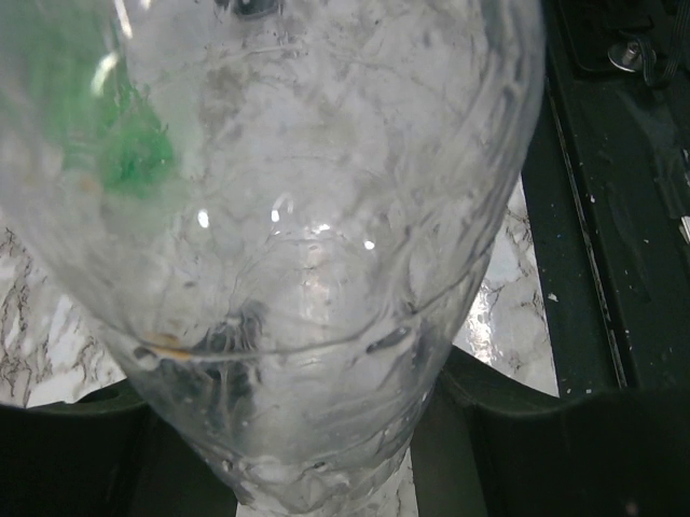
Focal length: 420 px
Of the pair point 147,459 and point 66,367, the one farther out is point 66,367.
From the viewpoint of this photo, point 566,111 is 282 millimetres away.
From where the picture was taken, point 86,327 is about 238 millimetres away.
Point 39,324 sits 241 millimetres from the camera.
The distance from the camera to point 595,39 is 295 millimetres.
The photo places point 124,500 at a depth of 65 millimetres.
